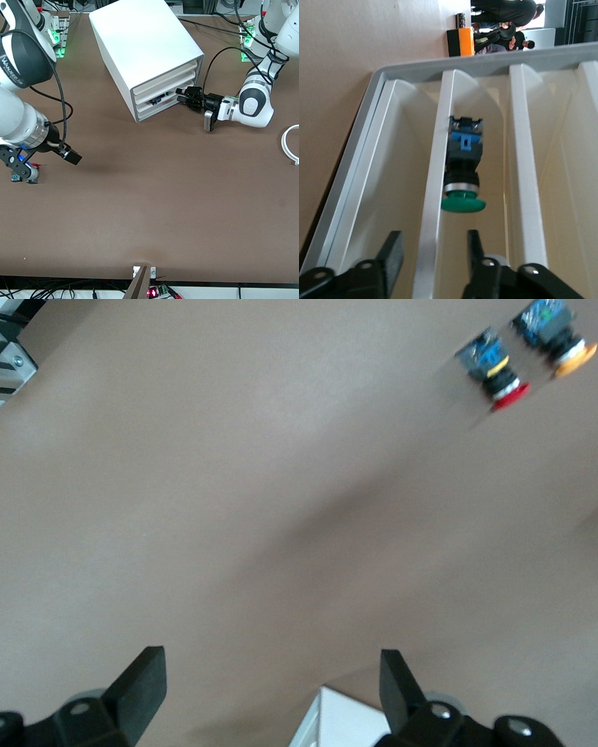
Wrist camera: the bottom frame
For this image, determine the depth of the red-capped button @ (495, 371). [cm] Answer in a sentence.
From where the picture was taken, the red-capped button @ (495, 371) is about 36.9cm away.
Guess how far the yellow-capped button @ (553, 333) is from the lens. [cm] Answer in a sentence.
The z-distance from the camera to the yellow-capped button @ (553, 333) is 36.2cm.
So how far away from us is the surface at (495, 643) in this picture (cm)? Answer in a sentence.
From the look of it, the surface at (495, 643) is 49.3cm from the camera.
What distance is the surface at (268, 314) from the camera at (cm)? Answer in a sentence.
From the viewpoint of this photo, the surface at (268, 314) is 40.5cm away.
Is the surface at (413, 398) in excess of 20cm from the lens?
Yes.
